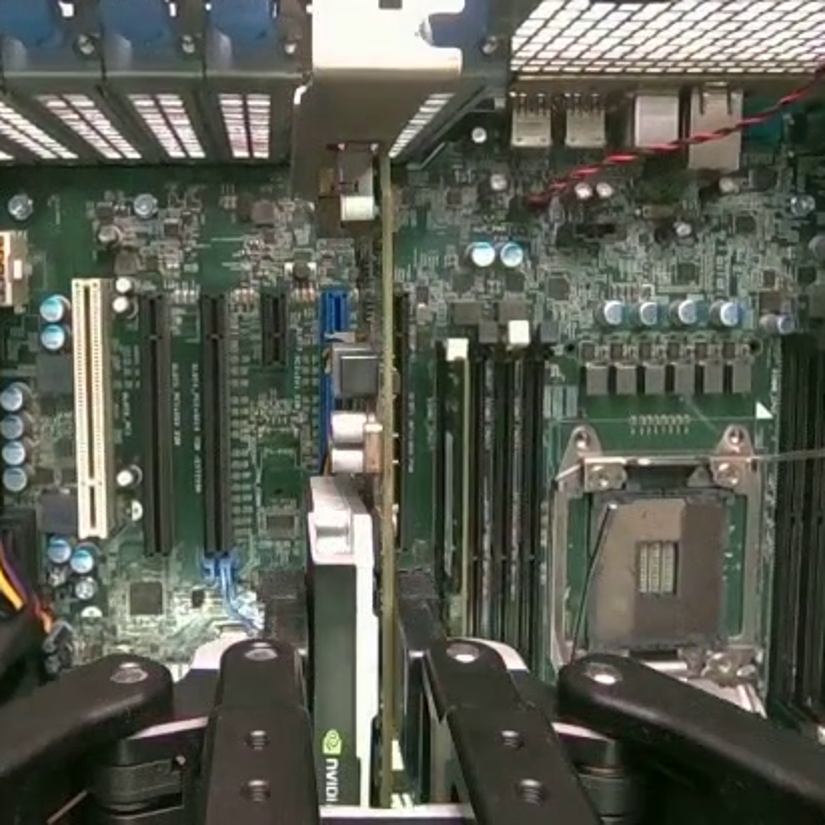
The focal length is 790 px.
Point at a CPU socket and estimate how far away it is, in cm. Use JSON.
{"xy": [659, 567], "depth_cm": 28.0}
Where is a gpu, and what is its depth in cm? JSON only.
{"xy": [343, 623], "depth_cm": 13.2}
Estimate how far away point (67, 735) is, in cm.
8.8
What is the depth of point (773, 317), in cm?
27.3
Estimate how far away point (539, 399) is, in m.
0.27
